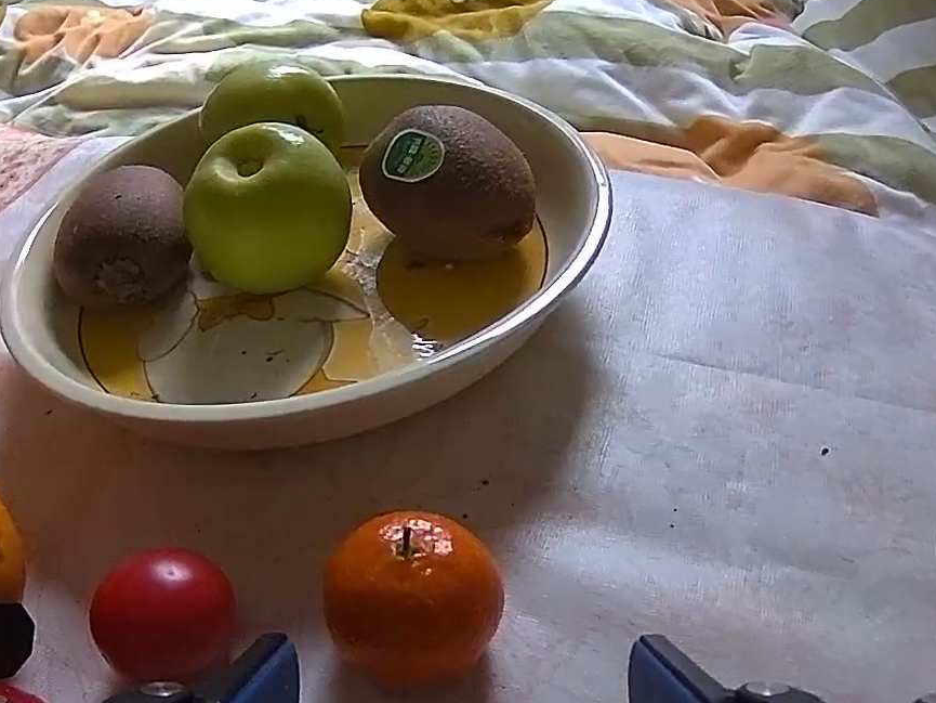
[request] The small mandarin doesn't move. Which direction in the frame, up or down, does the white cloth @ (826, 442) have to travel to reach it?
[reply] down
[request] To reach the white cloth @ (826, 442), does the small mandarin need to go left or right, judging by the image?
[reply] right
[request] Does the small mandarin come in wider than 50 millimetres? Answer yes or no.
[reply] no
